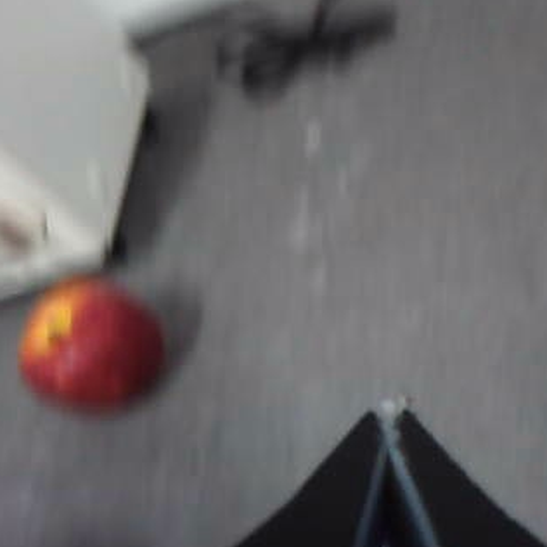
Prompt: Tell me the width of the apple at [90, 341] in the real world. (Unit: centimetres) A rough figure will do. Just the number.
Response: 8

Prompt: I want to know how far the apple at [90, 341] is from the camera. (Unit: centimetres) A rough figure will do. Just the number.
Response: 42

